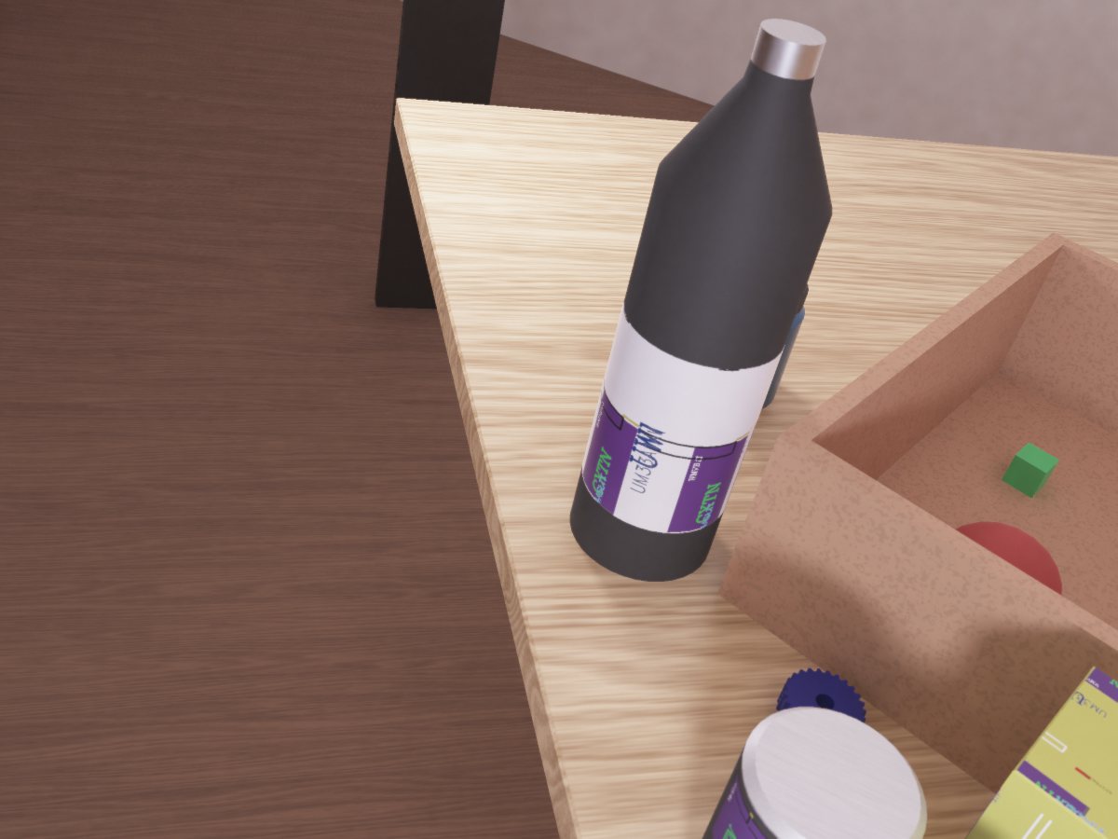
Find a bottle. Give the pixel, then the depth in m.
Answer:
(706, 316), 0.557 m

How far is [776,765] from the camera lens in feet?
1.47

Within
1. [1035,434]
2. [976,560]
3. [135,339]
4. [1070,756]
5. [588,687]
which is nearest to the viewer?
[1070,756]

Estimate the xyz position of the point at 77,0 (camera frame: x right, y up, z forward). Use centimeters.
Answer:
(-148.4, 129.2, 354.1)

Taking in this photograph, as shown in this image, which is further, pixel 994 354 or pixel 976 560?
pixel 994 354

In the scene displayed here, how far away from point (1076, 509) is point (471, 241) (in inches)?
19.59

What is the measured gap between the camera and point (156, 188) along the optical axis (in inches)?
108.41

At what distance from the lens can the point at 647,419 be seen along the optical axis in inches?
23.76

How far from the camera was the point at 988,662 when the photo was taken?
0.57m

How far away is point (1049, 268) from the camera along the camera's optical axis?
0.86m

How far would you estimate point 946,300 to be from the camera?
100.5 centimetres

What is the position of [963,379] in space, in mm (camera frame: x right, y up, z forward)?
(293, 29, 831)

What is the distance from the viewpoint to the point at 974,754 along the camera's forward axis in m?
0.59

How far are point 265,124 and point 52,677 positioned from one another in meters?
1.88

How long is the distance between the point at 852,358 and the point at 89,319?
1.84 m

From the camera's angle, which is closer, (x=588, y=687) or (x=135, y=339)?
(x=588, y=687)

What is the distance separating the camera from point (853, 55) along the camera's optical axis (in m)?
3.55

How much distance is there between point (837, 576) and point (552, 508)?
0.18 m
